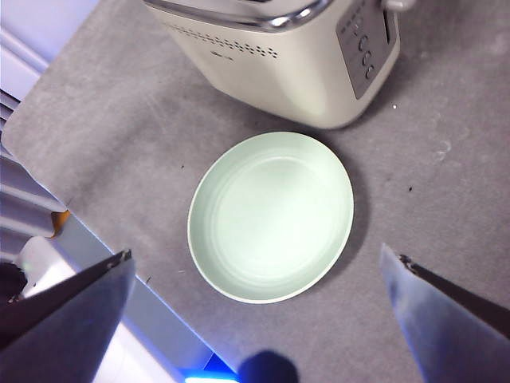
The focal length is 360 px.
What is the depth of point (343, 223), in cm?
36.0
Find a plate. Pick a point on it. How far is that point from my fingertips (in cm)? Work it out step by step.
Where the fingertips would meet: at (261, 259), depth ≈ 13.4 cm
Plate: at (271, 215), depth ≈ 41.4 cm
Ahead = object depth - fingertip depth = 41.4 - 13.4 = 28.0 cm
Right of the fingertips ≈ 1.2 cm
Down from the fingertips ≈ 0.3 cm
Total distance = √(ahead² + right² + down²) = √(28.0² + 1.2² + 0.3²) = 28.0 cm
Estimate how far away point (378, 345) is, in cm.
32.6
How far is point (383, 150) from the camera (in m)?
0.392
